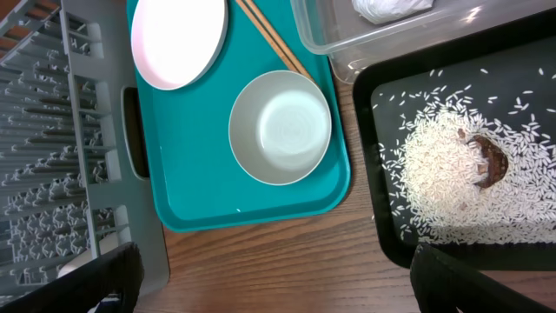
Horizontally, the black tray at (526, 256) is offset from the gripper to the right.
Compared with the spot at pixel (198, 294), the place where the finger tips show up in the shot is higher.
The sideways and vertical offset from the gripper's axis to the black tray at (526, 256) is 21 cm right and 10 cm down.
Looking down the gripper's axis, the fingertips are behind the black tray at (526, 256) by 11 cm.
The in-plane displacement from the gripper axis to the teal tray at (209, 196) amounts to 10 cm left and 15 cm down.
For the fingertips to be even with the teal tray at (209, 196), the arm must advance 27 cm.
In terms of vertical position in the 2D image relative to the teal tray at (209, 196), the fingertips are further down.
